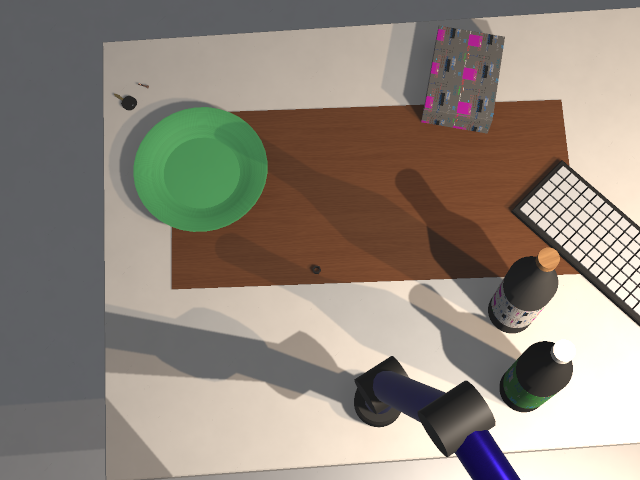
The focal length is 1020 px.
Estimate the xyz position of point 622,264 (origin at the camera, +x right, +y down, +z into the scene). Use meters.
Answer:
(0.502, 0.041, 1.699)

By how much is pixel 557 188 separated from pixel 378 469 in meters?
0.863

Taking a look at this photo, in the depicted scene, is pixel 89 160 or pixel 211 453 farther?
pixel 89 160

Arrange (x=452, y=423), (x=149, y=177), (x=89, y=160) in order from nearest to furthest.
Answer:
(x=452, y=423) < (x=149, y=177) < (x=89, y=160)

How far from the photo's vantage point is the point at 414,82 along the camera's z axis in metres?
1.824

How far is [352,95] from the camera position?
1.816 metres

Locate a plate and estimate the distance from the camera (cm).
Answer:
(200, 169), 176.8 cm

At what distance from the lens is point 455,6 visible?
2.660m

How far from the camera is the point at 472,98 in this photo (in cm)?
175.1

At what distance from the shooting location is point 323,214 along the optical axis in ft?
5.729

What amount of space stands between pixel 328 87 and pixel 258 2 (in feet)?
3.048

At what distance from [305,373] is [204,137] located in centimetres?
45.2

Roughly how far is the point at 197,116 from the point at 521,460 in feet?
3.621

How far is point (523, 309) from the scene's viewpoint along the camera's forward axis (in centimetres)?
153.4

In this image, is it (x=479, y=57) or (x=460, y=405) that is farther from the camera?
(x=479, y=57)

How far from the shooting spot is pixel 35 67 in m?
2.609

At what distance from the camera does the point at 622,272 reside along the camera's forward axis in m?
1.698

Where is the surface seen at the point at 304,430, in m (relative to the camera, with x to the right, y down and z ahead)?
(-0.025, 0.304, 1.634)
